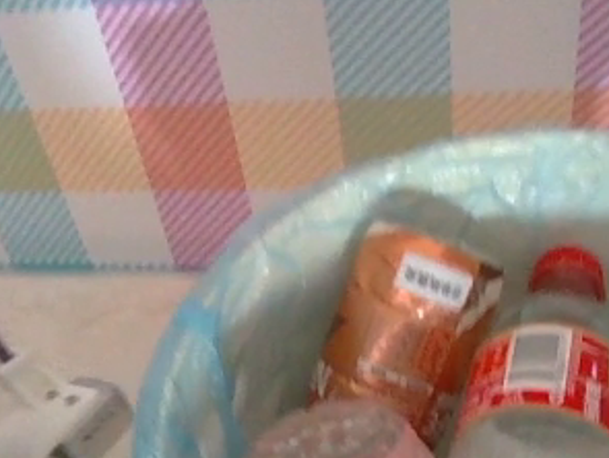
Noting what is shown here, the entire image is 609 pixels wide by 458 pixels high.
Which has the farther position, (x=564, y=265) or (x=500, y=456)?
(x=564, y=265)

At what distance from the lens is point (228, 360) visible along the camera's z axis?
28.3cm

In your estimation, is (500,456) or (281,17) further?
(281,17)

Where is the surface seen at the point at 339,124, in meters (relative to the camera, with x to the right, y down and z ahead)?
(0.028, -0.082, 0.643)

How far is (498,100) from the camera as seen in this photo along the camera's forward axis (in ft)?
1.994

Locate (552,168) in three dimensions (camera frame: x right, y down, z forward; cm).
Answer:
(10.2, -2.5, 33.6)

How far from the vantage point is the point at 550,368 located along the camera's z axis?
10.58 inches

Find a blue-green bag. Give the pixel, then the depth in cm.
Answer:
(182, 428), 25.3 cm

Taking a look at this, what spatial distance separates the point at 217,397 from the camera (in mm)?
275

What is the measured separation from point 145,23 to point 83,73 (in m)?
0.074

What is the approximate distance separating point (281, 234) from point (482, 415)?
10.1cm

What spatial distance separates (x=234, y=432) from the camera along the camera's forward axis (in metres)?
0.282

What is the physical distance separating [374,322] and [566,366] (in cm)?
7.2

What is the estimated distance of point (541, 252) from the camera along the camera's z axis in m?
0.362

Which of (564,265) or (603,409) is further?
(564,265)

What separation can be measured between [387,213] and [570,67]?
0.312 m

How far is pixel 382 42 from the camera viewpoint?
0.591m

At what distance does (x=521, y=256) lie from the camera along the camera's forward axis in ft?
1.191
